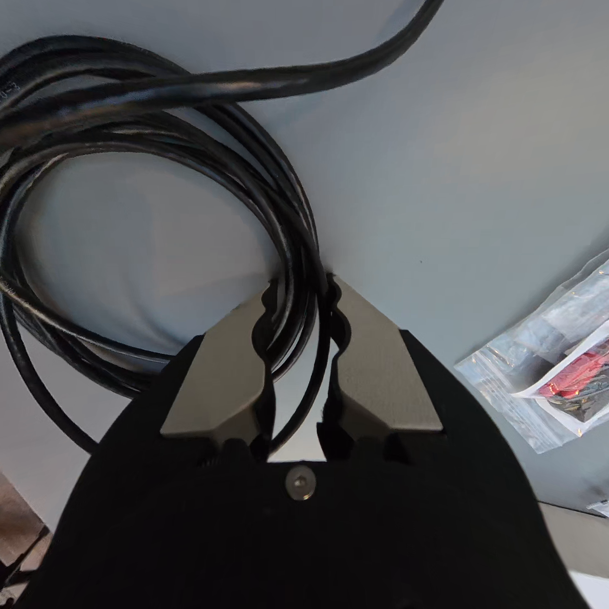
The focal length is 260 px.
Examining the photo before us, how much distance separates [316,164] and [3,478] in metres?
2.445

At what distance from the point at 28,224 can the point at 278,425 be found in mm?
207

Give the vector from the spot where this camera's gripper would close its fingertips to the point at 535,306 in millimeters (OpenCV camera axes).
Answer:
(146, 14, 7)

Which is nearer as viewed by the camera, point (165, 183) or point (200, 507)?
point (200, 507)

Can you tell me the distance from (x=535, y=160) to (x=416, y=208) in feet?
0.191

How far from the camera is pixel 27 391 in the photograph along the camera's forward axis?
195 mm

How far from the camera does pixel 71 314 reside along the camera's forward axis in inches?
6.54

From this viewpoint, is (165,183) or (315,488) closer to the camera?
(315,488)

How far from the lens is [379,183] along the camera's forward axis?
0.132 metres

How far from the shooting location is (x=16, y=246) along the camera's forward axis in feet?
0.476

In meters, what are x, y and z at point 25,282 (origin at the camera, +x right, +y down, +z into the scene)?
(-0.165, -0.013, 0.151)

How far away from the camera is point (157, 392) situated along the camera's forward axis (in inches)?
2.86

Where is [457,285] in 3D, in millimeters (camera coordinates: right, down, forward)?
(92, -11, 155)

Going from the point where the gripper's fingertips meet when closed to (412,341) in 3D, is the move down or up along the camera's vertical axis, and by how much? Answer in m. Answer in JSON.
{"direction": "down", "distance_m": 0.026}

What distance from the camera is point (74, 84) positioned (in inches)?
4.49

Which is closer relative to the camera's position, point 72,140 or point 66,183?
point 72,140

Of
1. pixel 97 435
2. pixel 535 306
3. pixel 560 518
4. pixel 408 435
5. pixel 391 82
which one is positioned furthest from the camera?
pixel 560 518

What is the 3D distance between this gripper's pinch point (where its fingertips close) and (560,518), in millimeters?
331

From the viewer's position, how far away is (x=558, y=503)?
0.249m

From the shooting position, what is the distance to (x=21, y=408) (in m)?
0.202

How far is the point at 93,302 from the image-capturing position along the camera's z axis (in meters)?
0.162

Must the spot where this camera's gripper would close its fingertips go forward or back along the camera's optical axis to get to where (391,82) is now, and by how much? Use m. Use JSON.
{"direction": "back", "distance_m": 0.039}

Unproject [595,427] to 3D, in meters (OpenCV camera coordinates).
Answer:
(0.232, 0.098, 0.204)

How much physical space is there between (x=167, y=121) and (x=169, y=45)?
32 mm

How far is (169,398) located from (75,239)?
5.30 inches

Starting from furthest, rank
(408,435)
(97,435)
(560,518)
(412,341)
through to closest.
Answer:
(560,518), (97,435), (412,341), (408,435)

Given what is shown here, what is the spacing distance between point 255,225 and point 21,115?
9.0 centimetres
